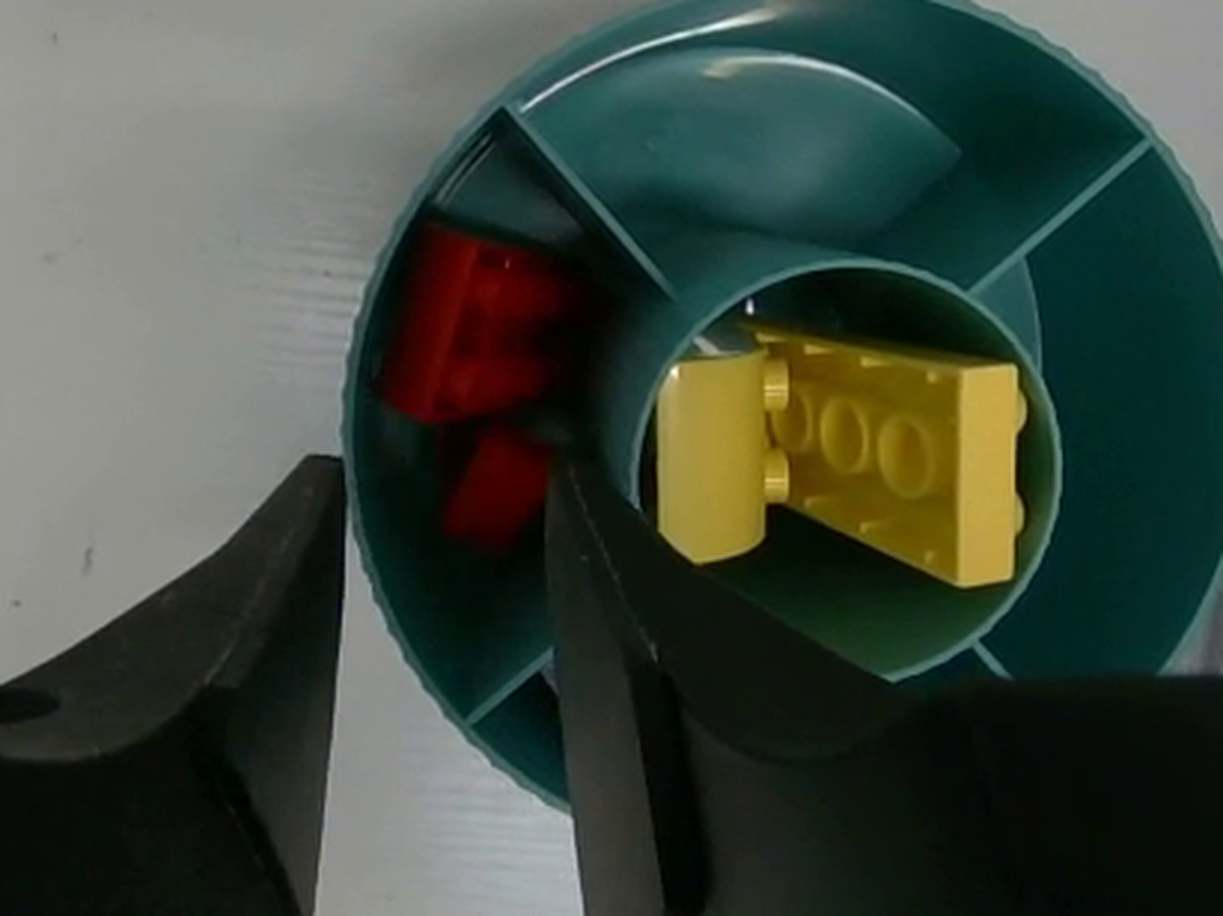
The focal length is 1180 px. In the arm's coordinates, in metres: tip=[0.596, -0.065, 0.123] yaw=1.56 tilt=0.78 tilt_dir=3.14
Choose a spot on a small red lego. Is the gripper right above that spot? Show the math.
Small red lego: at (498, 495)
Going straight down, the gripper lands at: (449, 415)
Error right in the image: about 0.009 m
Error up in the image: about -0.021 m
Image right, in the arm's axes = (cos(yaw), sin(yaw)) = (cos(1.56), sin(1.56)) = (0.011, 1.000)
Image up, in the arm's axes = (-sin(yaw), cos(yaw)) = (-1.000, 0.011)
Move = error right * image right + error up * image up = 0.009 * (0.011, 1.000) + (-0.021) * (-1.000, 0.011) = (0.021, 0.009) m
Goal = tip + move = (0.596, -0.065) + (0.021, 0.009) = (0.617, -0.056) m
Length of the move = sqrt(0.021^2 + 0.009^2) = 0.023 m
Lined up (within 0.02 m)? 0.023 >= 0.02, so no
